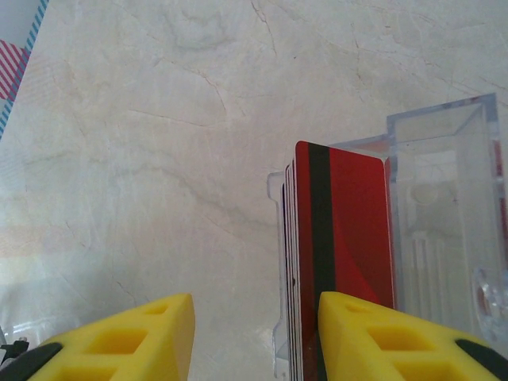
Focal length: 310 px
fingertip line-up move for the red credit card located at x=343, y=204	Right: 0.031 m; up: 0.020 m.
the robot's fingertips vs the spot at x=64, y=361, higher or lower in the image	Higher.
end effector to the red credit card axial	0.028 m.
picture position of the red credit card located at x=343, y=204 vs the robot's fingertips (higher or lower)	Higher.
